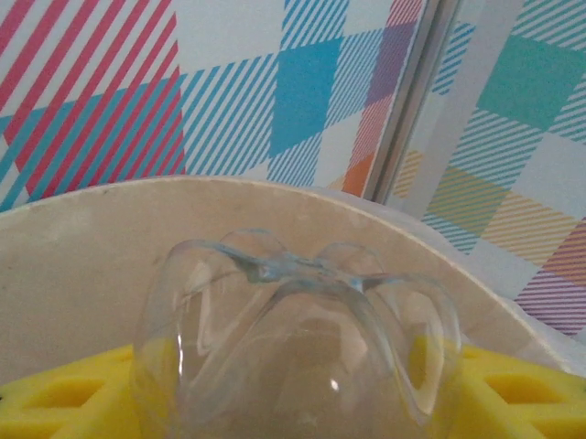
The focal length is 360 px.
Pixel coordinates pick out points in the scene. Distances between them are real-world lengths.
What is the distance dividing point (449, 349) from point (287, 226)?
0.12 m

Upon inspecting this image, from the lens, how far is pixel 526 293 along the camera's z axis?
531 mm

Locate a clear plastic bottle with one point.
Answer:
[293, 311]

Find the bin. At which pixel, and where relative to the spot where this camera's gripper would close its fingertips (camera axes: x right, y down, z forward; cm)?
(82, 247), offset (-9.8, -2.3, 7.6)

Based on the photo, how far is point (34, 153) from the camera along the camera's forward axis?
152 millimetres

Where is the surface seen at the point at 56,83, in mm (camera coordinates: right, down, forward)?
(-95, -56, 146)

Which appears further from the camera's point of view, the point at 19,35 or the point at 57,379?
the point at 19,35

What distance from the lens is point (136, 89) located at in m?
0.18

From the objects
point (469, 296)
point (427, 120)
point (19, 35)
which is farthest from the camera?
point (427, 120)

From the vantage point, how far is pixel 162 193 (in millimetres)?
181

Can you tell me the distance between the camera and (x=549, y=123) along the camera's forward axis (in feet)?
1.39

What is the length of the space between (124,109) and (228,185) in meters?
0.06

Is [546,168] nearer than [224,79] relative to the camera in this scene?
No

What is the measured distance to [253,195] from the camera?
0.618 feet

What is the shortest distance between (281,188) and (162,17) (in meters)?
0.10

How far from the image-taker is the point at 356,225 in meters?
0.18

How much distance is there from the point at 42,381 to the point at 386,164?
1.774 ft

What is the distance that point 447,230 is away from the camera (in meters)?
0.57

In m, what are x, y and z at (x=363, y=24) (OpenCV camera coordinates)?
(0.068, -0.178, 0.323)
